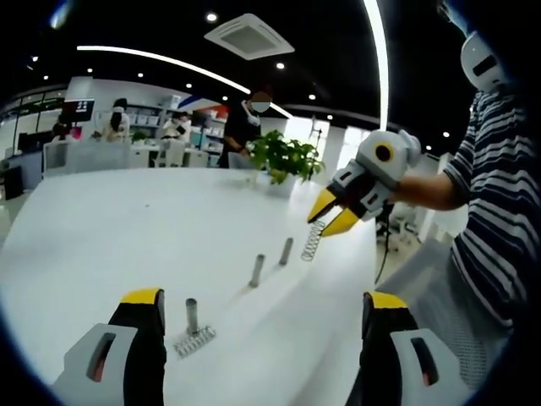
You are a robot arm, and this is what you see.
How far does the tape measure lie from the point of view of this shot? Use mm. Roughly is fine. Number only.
No tape measure in view
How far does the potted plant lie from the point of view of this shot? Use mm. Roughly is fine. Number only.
856
